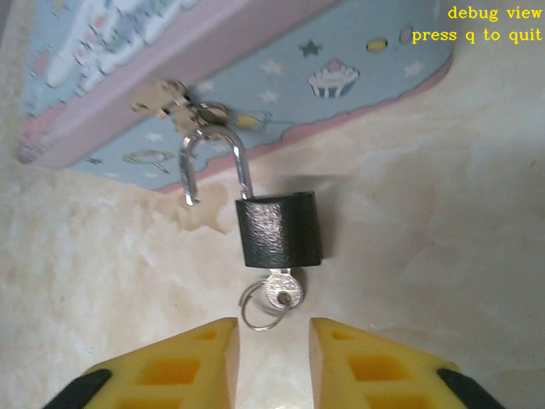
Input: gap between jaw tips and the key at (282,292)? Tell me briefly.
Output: Close to 4.7 cm.
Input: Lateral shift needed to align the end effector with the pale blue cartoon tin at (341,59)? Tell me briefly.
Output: Probably 2.1 cm right.
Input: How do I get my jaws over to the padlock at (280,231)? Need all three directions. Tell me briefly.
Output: 0.3 cm right, 0.9 cm up and 4.1 cm forward, gripper frame.
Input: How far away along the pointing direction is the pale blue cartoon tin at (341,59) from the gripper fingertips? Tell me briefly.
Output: Around 4.5 cm forward.
